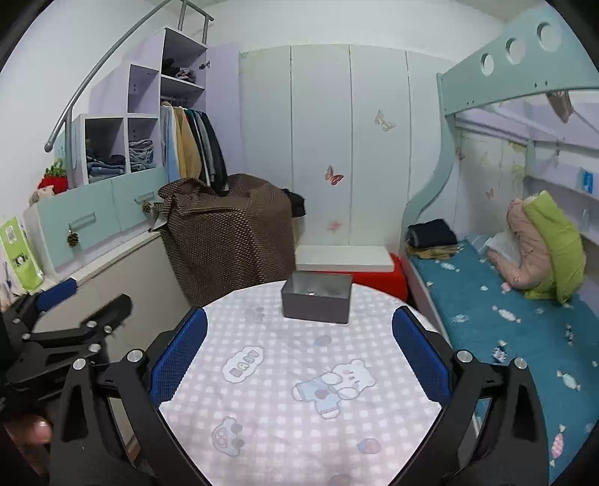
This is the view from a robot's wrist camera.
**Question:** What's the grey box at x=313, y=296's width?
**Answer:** roughly 13.9 cm

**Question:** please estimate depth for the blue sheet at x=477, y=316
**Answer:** About 74.5 cm from the camera.

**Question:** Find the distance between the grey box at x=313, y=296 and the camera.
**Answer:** Estimated at 45.4 cm.

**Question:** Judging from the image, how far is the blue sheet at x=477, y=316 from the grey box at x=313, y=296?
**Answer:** Roughly 82.8 cm in a straight line.

